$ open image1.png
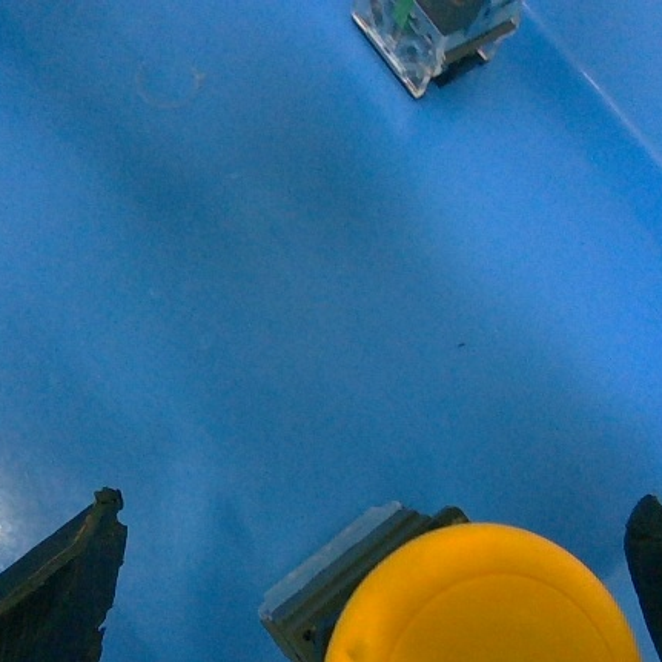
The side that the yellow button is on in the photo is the right.
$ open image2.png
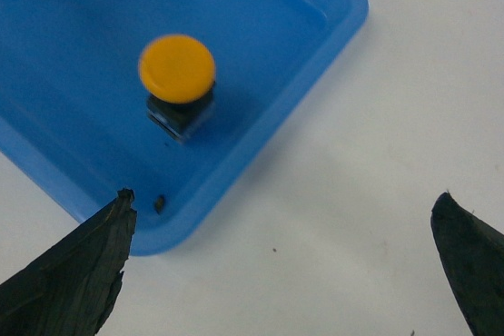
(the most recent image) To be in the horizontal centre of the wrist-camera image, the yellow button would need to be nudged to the right.
